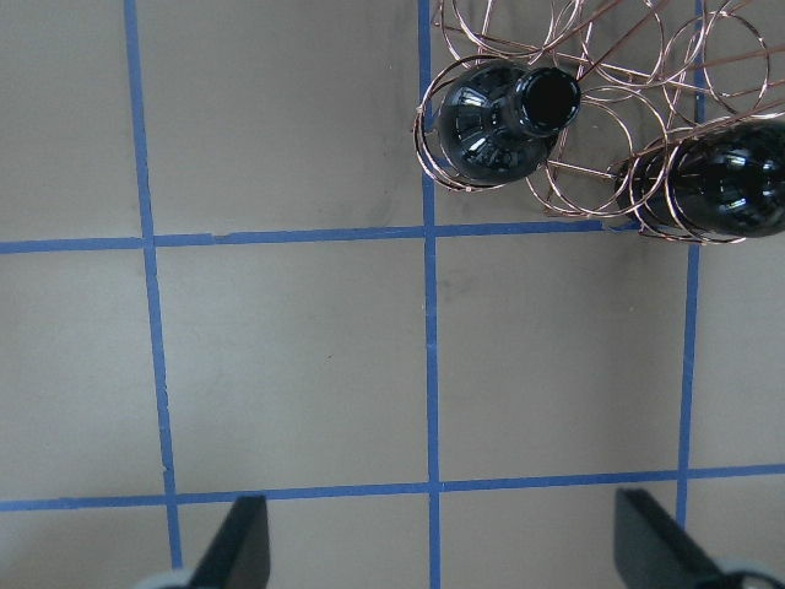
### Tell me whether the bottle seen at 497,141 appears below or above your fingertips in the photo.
Above

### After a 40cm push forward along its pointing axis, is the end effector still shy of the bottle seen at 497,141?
No

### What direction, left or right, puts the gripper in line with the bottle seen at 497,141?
Right

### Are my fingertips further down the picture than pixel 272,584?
No

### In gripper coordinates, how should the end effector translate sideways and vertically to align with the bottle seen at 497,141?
4.5cm right, then 12.4cm up

